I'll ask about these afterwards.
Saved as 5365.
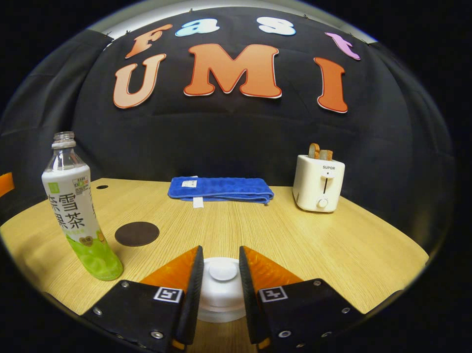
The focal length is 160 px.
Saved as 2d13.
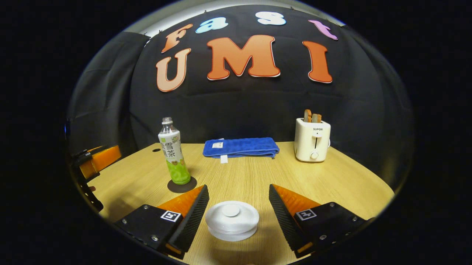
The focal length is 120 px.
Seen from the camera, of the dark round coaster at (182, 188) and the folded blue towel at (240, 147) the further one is the folded blue towel.
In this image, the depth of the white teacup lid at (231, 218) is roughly 136 millimeters.
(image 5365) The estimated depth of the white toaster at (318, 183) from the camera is 411 millimeters.
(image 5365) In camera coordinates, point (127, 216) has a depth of 334 millimeters.
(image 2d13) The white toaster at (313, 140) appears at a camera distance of 376 millimeters.
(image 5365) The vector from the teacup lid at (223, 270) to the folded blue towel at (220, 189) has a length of 447 millimeters.
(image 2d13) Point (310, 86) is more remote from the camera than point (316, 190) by 277 millimeters.
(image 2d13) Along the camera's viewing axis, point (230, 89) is 602 millimeters out.
